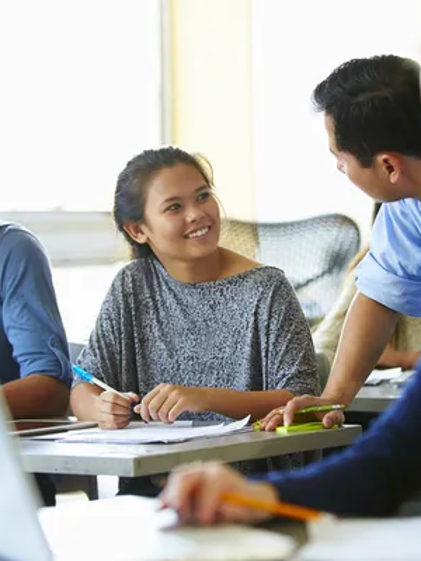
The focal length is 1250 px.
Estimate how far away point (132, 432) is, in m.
2.273
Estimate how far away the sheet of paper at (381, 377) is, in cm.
347.6
